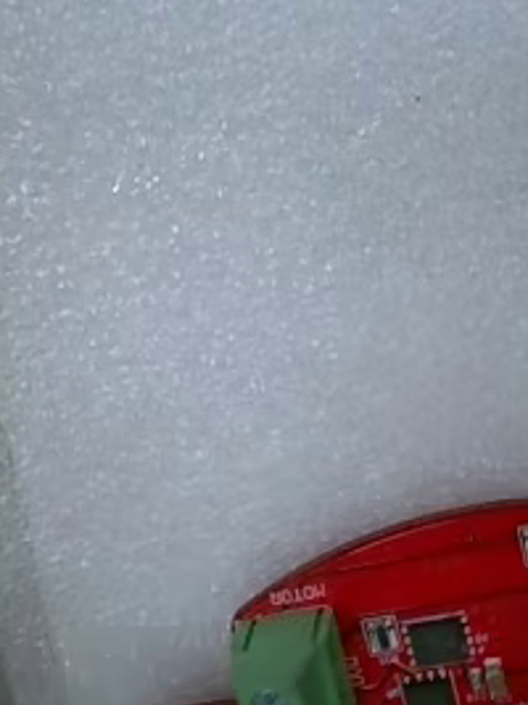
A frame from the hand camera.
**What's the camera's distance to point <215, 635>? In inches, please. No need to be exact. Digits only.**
4

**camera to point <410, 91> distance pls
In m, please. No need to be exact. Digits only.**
0.10

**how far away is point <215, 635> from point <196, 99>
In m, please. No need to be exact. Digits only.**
0.06

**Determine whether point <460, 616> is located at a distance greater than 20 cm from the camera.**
No

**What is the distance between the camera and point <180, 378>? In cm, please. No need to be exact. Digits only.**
10

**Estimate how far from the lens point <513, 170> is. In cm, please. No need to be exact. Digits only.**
10

